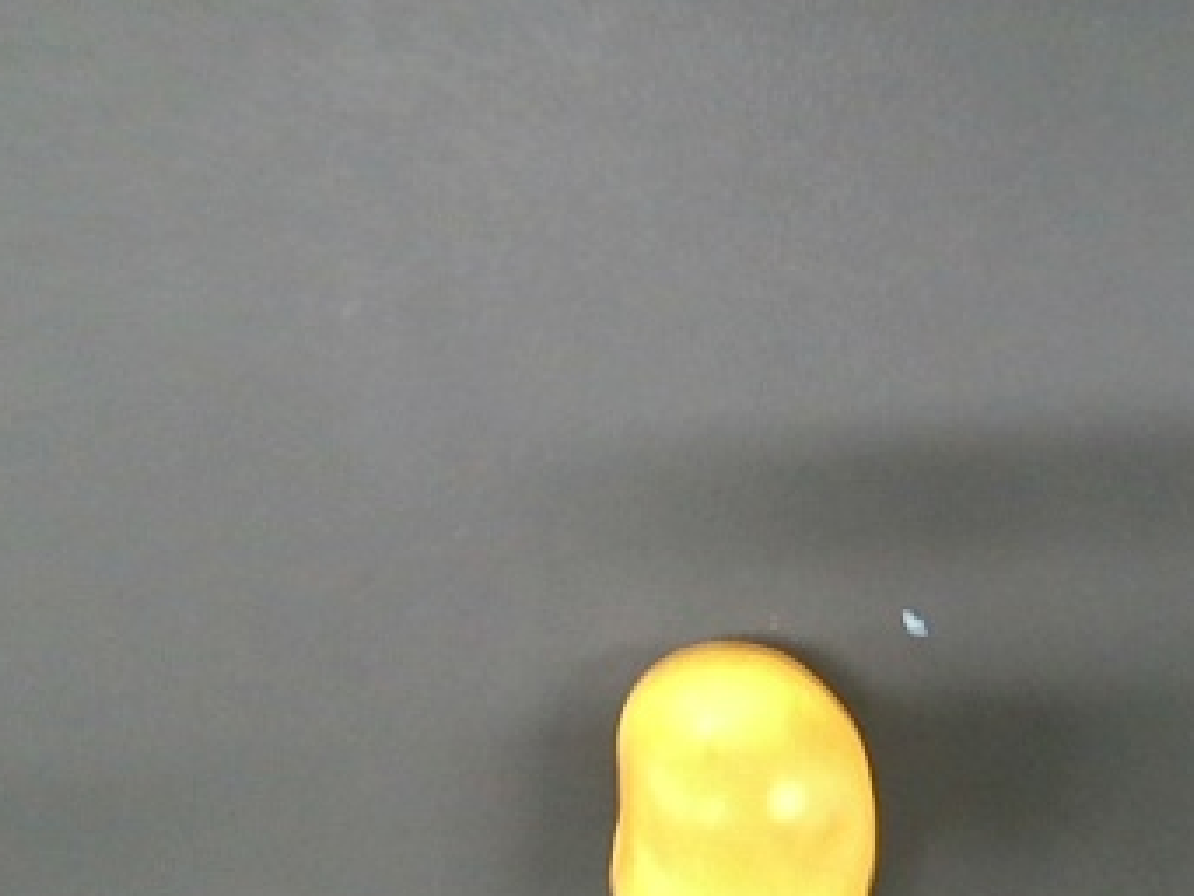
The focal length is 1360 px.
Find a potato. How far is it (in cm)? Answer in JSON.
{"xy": [744, 834], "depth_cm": 30.4}
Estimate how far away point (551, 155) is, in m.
0.326
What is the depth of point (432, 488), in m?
0.341
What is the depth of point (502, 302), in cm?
33.2
